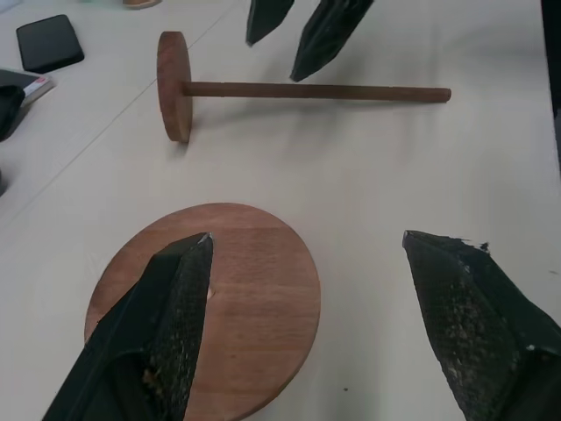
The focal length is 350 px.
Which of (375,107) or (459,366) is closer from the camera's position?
(459,366)

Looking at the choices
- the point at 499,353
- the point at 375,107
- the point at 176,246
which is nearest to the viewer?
the point at 499,353

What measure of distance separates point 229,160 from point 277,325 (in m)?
0.152

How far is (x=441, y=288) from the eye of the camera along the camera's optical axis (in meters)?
0.080

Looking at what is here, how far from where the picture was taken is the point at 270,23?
0.261 metres

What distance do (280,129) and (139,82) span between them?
191mm

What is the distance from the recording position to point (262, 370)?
17.5 centimetres

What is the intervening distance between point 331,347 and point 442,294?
0.399 feet

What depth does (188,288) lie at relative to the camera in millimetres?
78

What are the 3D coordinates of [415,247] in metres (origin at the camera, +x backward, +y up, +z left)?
(-0.095, -0.010, -0.037)

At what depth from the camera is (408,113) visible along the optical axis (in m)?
0.300

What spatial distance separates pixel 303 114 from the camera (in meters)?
0.314

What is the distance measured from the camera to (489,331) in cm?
6.3

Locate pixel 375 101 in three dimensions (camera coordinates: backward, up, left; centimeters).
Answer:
(-31.5, 10.1, -8.7)

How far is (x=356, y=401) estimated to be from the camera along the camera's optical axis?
172mm

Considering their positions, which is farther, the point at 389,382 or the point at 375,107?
the point at 375,107

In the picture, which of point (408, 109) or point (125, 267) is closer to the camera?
point (125, 267)

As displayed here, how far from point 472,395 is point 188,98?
29.2 cm

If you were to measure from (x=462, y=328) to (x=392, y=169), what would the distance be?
205mm

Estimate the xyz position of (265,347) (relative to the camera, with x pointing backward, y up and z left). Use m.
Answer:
(-0.182, -0.072, 0.008)

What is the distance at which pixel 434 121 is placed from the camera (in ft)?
0.952

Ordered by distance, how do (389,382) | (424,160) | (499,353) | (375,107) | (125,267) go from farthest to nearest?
(375,107)
(424,160)
(125,267)
(389,382)
(499,353)

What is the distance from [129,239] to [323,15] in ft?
0.633
